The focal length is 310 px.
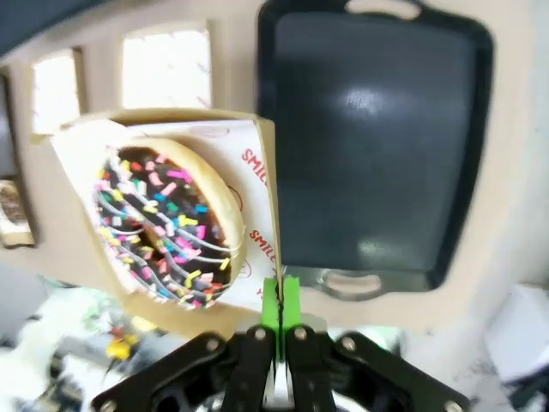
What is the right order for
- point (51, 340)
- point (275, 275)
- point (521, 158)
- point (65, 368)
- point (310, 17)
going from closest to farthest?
point (275, 275) → point (310, 17) → point (521, 158) → point (51, 340) → point (65, 368)

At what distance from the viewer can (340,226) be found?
0.422 meters

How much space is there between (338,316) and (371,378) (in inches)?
17.42

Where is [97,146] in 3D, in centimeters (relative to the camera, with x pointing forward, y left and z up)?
(13.4, 9.0, 3.3)

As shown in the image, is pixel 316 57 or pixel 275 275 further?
pixel 316 57

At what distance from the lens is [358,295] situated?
43.7cm

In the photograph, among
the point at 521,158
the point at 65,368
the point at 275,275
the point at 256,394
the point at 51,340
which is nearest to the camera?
the point at 256,394

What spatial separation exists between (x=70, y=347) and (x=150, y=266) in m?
1.178

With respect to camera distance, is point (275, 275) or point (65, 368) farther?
point (65, 368)

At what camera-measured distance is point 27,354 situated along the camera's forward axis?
544 millimetres

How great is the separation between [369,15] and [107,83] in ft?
1.181

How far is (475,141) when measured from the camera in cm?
33.2

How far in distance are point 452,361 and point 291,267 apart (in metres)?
1.933

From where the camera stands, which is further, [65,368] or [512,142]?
[65,368]

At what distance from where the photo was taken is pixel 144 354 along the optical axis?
0.855 meters

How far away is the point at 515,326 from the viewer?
4.313 feet

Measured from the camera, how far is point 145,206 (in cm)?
13.2

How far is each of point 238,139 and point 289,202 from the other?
29.8 cm

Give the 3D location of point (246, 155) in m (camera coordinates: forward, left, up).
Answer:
(0.124, 0.013, 0.023)

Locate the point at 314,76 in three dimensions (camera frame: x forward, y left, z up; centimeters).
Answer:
(34.0, -4.2, 16.0)

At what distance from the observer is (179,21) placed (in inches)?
12.81

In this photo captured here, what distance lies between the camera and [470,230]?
404 millimetres

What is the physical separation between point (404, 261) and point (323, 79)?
0.927 feet
